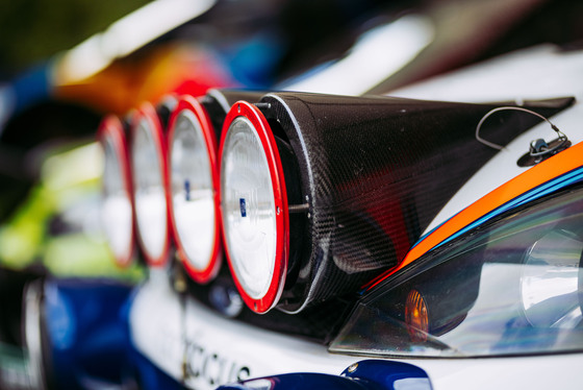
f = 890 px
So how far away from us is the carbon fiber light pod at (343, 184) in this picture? roughly 824 mm
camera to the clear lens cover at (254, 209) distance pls roughly 864 mm
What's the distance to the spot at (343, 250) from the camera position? roughly 831 mm
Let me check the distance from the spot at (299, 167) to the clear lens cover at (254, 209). roughly 71 mm
